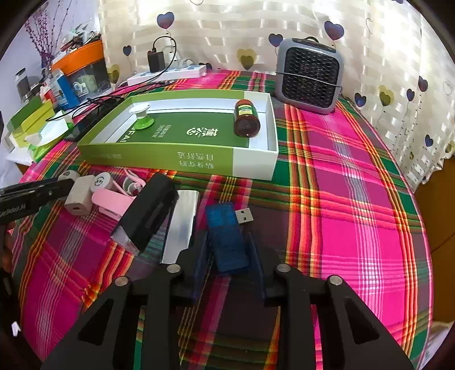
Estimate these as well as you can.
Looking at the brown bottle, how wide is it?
approximately 27 mm

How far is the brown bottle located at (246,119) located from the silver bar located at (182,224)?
approximately 133 mm

